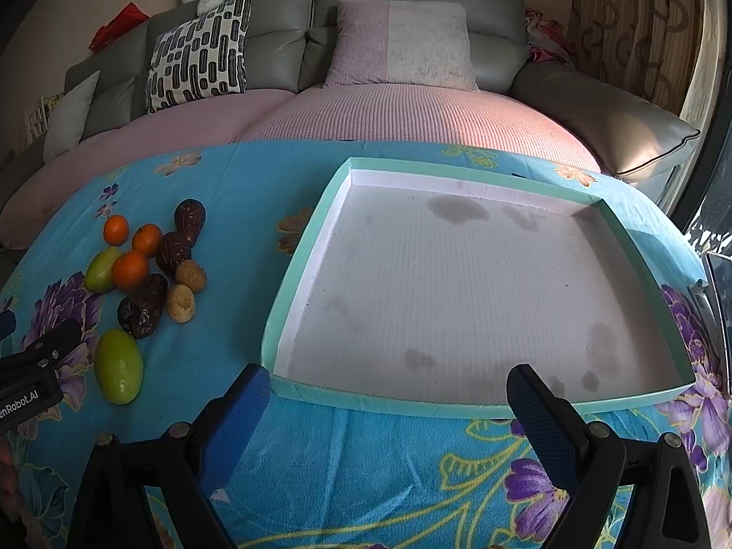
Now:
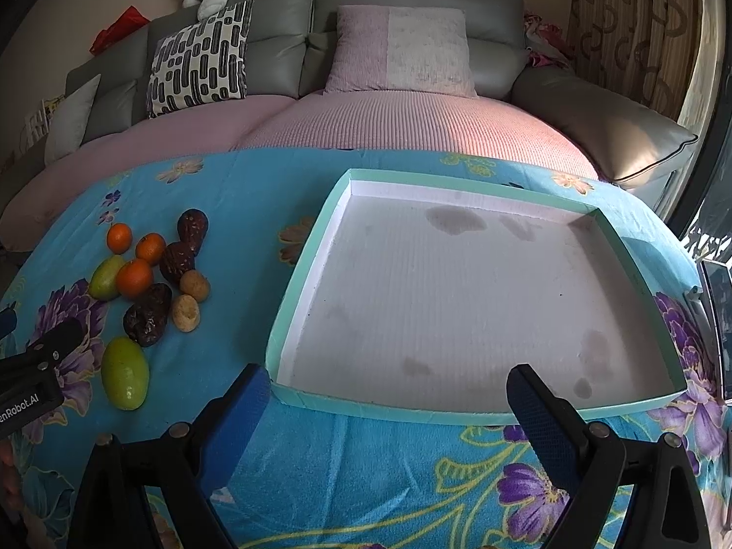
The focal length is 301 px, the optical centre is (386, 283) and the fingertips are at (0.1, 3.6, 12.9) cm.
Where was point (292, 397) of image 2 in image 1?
[290, 389]
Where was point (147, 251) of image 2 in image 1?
[144, 242]
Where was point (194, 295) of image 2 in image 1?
[190, 285]
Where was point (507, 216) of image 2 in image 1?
[510, 206]
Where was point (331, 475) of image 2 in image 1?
[330, 472]
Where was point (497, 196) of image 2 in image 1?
[500, 185]
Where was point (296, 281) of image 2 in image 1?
[294, 270]
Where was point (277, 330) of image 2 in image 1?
[274, 320]
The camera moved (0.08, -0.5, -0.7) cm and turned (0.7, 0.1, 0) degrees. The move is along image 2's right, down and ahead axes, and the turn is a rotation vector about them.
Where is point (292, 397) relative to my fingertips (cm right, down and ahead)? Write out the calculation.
In image 1: (290, 389)
Lens distortion: small
With the camera's turn undone = (290, 389) rotated by (-0.7, -0.1, 0) degrees = (289, 393)
Disparity in y = 393 - 397 = -4 px, too small to triangulate
Depth by eye ~ 14.6 cm
Right of the camera ~ -4.9 cm
Down from the camera ~ 6.0 cm
From the fingertips = (right, down, depth) - fingertips = (-4.9, 6.0, 14.6) - (0.1, 3.6, 12.9) = (-5.0, 2.4, 1.7) cm
If I closed now, would that point be between the fingertips? no
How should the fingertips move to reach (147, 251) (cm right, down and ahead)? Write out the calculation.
In image 1: (144, 242)
Lens distortion: too large to triangulate
Depth by eye ~ 22.6 cm
Right of the camera ~ -23.4 cm
Down from the camera ~ -3.1 cm
From the fingertips = (right, down, depth) - fingertips = (-23.4, -3.1, 22.6) - (0.1, 3.6, 12.9) = (-23.5, -6.7, 9.7) cm
If I closed now, would that point be between the fingertips? no
